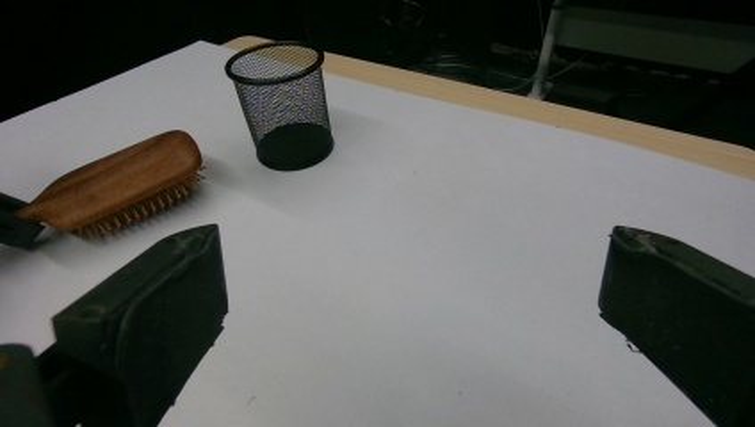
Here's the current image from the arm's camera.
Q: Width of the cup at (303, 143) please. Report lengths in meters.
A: 0.07 meters
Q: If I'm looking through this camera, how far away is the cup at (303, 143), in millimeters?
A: 374 millimeters
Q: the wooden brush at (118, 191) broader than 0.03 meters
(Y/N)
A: Y
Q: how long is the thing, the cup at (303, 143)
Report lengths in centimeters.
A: 13 centimeters
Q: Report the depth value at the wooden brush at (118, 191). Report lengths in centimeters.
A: 32 centimeters
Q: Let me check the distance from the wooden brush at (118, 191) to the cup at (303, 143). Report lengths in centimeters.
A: 16 centimeters
